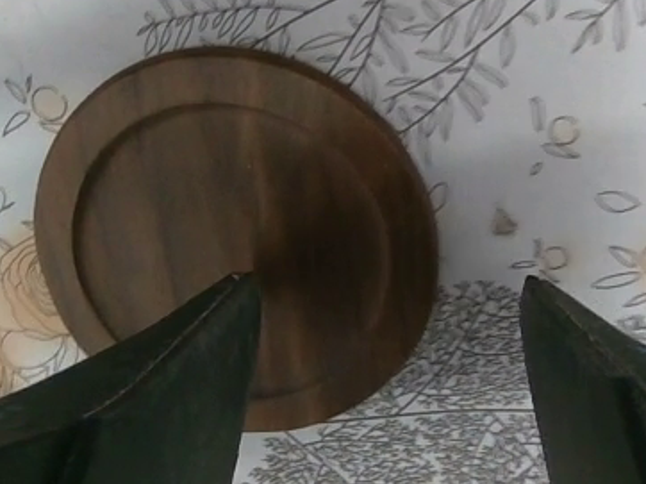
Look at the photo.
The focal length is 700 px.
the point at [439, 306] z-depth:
160 mm
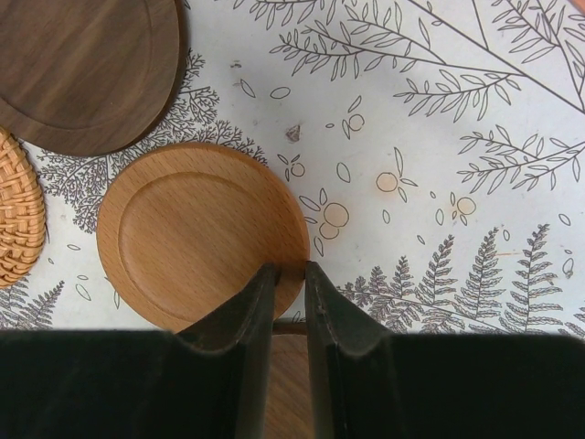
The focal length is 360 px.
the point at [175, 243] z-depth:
151 mm
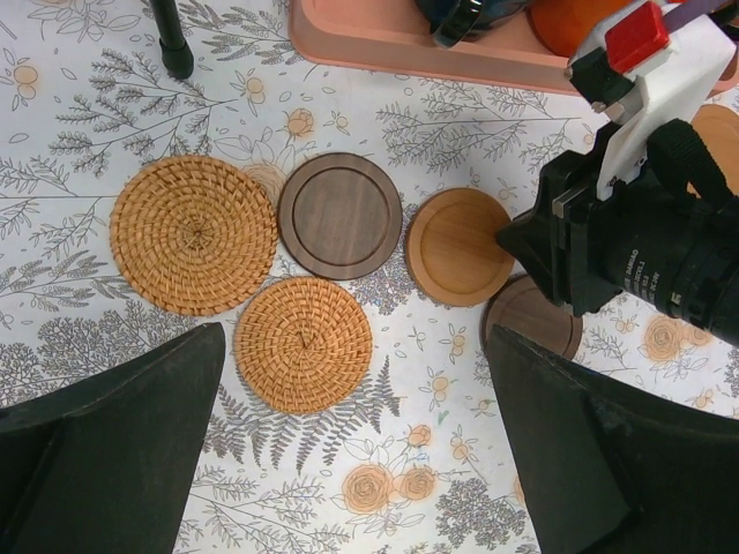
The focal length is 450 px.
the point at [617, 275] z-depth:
233 mm
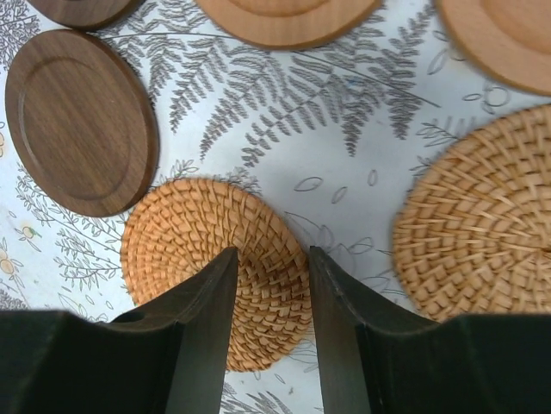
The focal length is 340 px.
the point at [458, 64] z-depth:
113 mm
